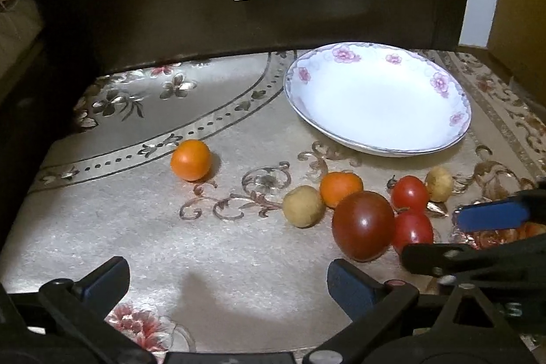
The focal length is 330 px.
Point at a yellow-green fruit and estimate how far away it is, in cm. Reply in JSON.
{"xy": [303, 205], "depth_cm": 21.0}
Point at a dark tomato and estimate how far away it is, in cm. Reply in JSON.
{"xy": [363, 218], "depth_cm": 17.9}
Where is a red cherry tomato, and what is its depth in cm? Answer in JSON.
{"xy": [409, 192], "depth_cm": 20.1}
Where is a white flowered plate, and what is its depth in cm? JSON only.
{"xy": [383, 100], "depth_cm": 29.3}
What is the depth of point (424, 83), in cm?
28.8
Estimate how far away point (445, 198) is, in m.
0.21
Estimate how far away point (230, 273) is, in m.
0.20
